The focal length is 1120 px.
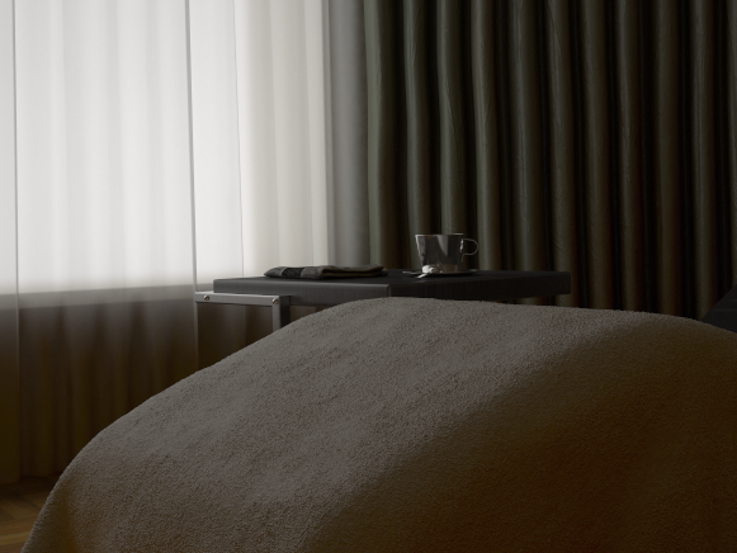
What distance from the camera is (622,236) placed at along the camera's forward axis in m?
3.02

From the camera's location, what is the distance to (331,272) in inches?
84.1

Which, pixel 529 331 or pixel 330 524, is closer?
pixel 330 524

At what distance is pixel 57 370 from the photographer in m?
2.73

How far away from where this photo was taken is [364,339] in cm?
140

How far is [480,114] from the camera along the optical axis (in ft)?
9.87

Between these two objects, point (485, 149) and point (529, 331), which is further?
point (485, 149)

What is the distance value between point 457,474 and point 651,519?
24cm

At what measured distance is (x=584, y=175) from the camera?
3.03 metres

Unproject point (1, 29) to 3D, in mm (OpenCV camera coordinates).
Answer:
(-862, -580, 2595)

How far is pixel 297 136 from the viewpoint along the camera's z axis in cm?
306

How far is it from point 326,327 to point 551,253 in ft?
5.44

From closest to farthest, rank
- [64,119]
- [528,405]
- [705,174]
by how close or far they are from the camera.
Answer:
1. [528,405]
2. [64,119]
3. [705,174]

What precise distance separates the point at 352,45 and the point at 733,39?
1031mm

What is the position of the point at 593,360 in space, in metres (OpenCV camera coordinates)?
(0.23, 0.09, 1.15)

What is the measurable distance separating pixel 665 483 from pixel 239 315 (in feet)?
6.23

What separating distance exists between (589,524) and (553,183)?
197 centimetres

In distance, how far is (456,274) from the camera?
2.11m

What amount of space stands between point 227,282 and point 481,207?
1.00 metres

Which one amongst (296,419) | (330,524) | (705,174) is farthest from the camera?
(705,174)

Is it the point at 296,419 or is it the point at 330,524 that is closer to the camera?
the point at 330,524

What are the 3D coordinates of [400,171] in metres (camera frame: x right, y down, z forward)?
(0.09, -0.30, 3.15)

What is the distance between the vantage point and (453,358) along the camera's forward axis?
1.23 metres
